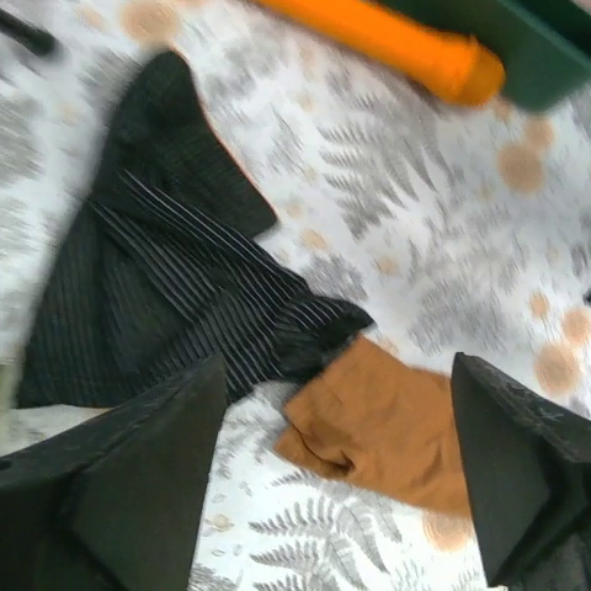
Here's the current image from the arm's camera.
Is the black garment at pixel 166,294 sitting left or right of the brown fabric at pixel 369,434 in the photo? left
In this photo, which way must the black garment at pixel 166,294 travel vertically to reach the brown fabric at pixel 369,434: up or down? down
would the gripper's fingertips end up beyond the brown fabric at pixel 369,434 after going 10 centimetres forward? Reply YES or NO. YES
